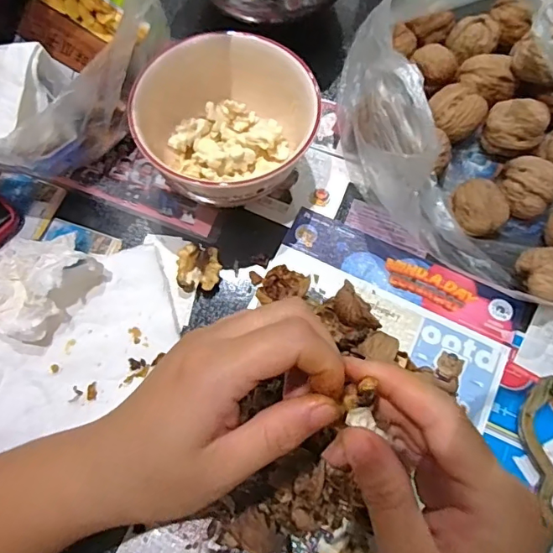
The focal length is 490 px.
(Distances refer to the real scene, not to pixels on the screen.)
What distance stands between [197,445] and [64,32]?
0.26m

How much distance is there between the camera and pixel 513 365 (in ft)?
1.04

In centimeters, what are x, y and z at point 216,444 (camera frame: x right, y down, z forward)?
(-2.2, 6.0, 17.7)

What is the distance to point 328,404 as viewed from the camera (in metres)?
0.19

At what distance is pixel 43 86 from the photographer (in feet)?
0.88

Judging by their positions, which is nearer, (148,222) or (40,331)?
(40,331)

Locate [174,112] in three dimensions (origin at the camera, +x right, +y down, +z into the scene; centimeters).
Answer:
(-7.3, -11.6, 33.9)

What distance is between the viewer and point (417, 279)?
33.1 cm

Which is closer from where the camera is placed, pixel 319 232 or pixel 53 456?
pixel 53 456

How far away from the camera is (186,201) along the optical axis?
0.34 metres

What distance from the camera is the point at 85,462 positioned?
19.2cm

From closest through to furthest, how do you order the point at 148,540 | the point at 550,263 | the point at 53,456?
the point at 53,456
the point at 148,540
the point at 550,263

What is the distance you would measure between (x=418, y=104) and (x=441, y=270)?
0.12m

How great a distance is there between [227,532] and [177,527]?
0.03 metres

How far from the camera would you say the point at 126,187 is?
0.34 metres

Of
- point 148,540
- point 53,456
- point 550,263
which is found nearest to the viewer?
point 53,456

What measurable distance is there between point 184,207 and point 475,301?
0.20 meters

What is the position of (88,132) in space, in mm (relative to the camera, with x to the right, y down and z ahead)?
(-116, -89, 289)

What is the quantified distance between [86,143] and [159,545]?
0.24 m

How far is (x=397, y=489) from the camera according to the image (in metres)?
0.18

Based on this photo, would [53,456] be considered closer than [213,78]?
Yes

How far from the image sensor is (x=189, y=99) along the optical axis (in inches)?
13.34

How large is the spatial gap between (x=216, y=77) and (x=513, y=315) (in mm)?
250
